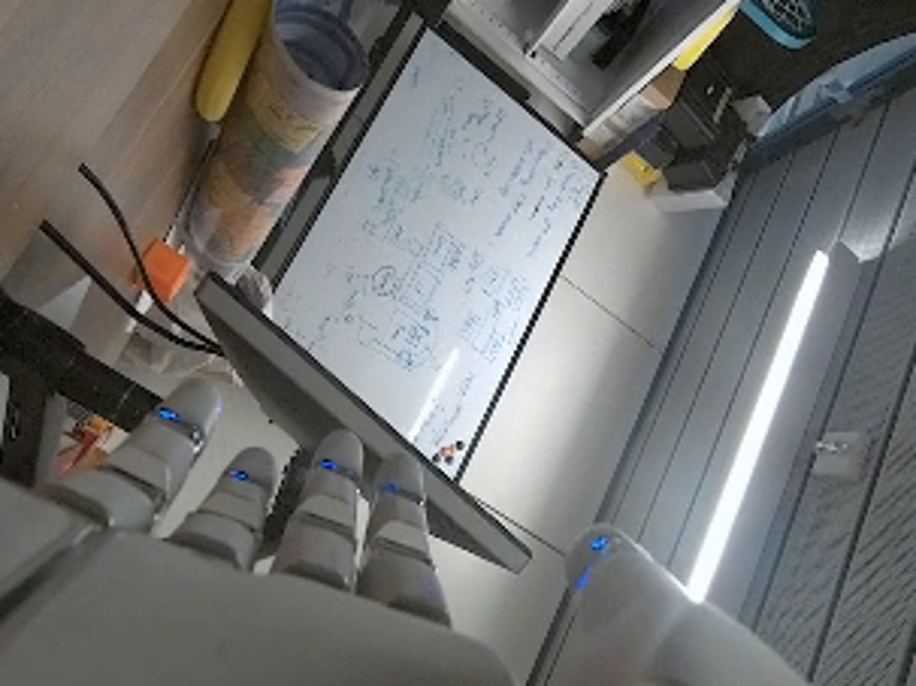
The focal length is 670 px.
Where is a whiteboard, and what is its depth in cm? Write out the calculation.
Location: (415, 279)
Opposite edges: (334, 191), (536, 307)
Size in the image = √((536 − 334)² + (307 − 191)²) = 233 px
True size ≈ 73.0 cm
Distance from the camera = focal length × true size ÷ size in the image = 670 × 73.0 ÷ 233 = 209.9 cm
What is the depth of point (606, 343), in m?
2.55
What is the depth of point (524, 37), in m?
2.29
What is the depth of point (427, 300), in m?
2.09
